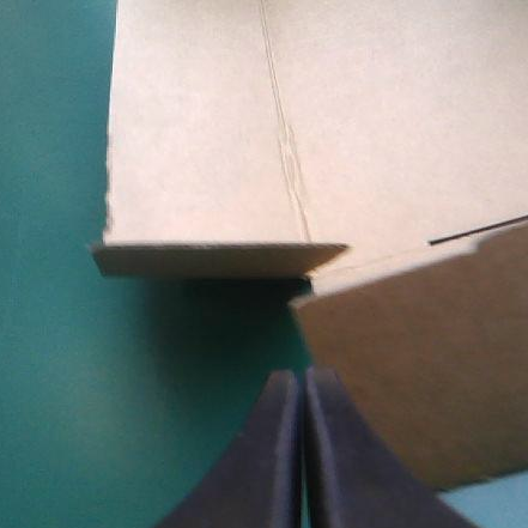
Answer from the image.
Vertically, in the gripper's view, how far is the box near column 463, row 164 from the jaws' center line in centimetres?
up by 0.8 cm
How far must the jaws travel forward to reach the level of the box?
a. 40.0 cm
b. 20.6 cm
b. 20.6 cm
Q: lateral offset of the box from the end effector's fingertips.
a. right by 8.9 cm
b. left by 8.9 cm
a. right by 8.9 cm
